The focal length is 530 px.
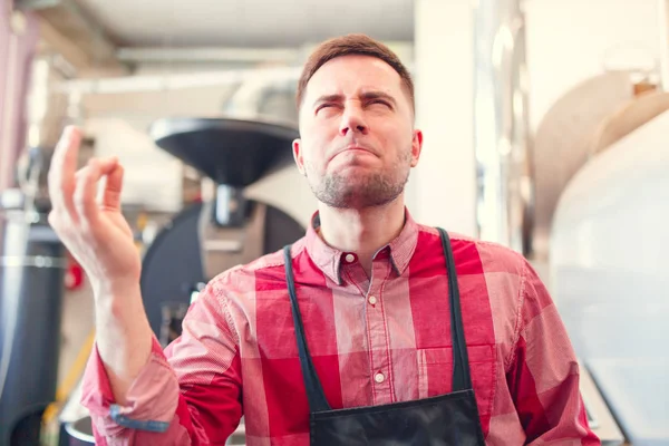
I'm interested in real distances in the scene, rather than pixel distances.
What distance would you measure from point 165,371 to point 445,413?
16.4 inches

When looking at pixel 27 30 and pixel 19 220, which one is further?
pixel 27 30

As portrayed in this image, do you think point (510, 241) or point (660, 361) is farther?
point (510, 241)

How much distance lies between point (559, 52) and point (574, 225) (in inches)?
39.4

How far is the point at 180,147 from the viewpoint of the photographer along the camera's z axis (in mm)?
1264

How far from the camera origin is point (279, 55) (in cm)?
279

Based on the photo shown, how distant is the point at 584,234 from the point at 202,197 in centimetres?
176

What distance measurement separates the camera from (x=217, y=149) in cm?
124

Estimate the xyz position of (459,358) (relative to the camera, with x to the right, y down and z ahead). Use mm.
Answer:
(196, 212, 823)

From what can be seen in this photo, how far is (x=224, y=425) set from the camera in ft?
2.60

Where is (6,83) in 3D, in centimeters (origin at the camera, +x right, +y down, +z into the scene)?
(-143, -61, 229)

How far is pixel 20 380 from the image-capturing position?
74.2 inches

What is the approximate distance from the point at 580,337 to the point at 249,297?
0.84m

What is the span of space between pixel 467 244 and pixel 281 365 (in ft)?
1.28

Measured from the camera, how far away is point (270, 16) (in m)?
2.53

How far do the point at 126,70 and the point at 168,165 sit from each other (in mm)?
940

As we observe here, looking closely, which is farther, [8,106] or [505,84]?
[8,106]

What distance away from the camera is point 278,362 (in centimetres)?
83

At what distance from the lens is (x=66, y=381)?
2270 millimetres

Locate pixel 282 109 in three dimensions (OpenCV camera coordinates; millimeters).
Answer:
(-252, -551, 2564)

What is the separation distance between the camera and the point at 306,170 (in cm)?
94

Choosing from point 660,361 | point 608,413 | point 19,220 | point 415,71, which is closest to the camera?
point 660,361

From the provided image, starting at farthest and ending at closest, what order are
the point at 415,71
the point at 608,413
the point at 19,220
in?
1. the point at 415,71
2. the point at 19,220
3. the point at 608,413
